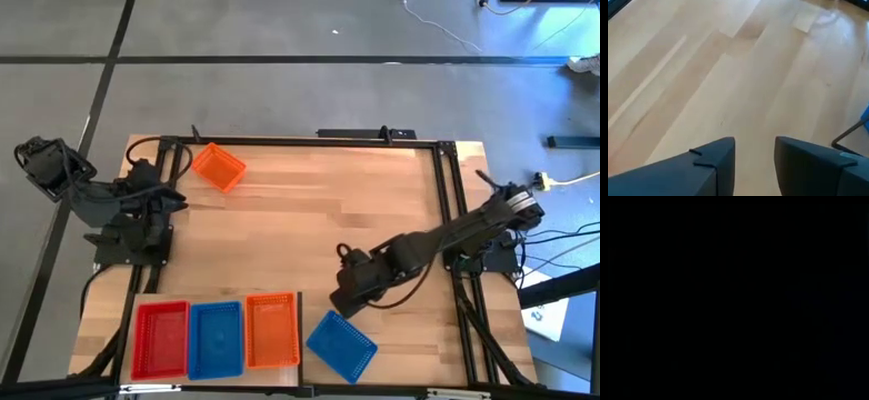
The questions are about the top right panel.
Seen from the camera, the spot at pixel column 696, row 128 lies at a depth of 48.1 cm.
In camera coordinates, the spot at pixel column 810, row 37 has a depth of 68.5 cm.
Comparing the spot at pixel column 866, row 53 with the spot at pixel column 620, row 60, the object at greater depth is the spot at pixel column 866, row 53.
